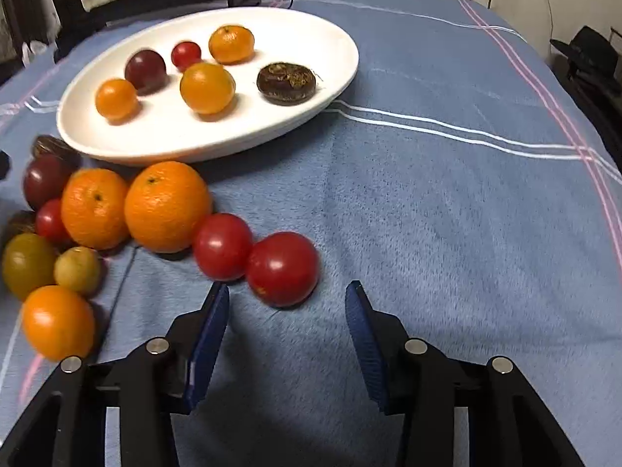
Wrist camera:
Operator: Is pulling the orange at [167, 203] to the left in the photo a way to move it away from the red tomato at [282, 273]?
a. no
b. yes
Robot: b
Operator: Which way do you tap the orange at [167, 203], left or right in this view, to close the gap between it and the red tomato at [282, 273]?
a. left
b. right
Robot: b
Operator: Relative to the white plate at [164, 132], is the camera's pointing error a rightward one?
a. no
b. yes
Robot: b
